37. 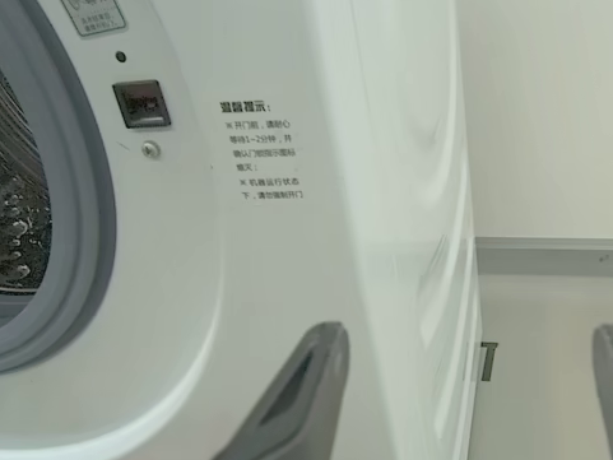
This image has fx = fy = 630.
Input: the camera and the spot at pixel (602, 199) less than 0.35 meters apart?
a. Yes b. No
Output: b
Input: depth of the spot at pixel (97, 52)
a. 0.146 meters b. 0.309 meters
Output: b
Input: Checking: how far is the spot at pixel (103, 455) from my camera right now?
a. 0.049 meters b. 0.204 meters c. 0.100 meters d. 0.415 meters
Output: d
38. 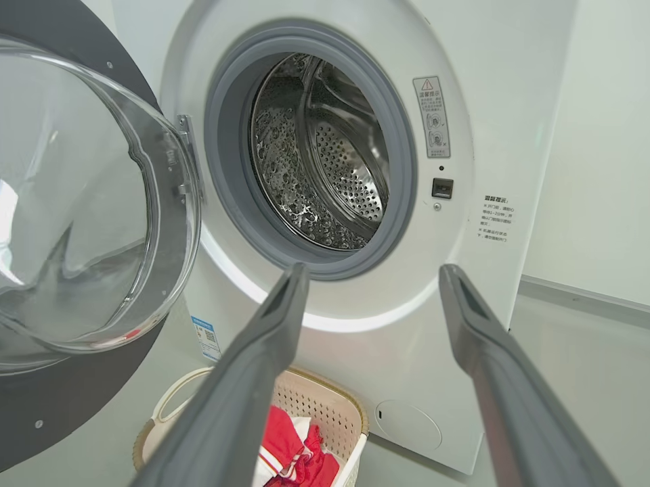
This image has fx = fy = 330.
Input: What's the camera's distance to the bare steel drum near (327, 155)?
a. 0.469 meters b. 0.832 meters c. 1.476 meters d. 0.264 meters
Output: b
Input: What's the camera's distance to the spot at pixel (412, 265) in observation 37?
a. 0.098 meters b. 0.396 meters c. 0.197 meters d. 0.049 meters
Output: b
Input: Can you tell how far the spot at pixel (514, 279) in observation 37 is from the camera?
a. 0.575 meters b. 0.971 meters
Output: b
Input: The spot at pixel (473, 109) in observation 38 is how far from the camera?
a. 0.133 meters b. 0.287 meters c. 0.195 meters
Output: b
